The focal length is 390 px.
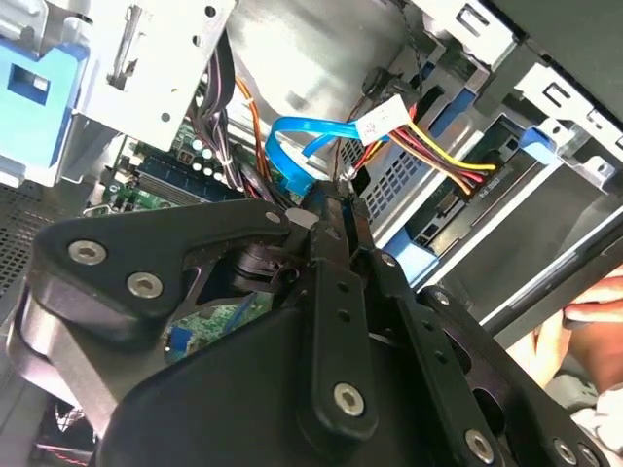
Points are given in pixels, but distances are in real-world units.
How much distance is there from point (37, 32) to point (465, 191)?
17.2cm

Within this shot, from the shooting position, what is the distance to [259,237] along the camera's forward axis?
0.342 feet

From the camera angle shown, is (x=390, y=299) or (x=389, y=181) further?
(x=389, y=181)

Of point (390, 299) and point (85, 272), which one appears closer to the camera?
point (85, 272)

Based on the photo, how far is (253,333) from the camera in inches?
2.98

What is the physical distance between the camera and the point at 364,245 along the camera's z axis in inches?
5.26

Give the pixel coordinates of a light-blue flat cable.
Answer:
(278, 151)

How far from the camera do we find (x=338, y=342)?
73 mm

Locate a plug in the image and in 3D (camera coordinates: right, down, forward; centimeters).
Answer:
[482,175], at (7.8, -2.5, 17.3)

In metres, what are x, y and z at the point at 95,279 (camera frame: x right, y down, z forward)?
(-0.036, 0.008, 0.065)

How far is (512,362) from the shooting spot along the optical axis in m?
0.102

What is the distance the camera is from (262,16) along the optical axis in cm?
26.5

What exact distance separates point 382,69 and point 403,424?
0.798 ft

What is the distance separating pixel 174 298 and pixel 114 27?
0.100 meters

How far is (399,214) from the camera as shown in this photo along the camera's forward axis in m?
0.201

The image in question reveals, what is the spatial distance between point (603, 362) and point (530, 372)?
1.007 feet

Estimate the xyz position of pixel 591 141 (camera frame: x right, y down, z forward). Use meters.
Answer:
(0.128, -0.041, 0.174)

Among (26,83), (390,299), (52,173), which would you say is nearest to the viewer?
(390,299)

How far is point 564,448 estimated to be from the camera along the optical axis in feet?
0.257
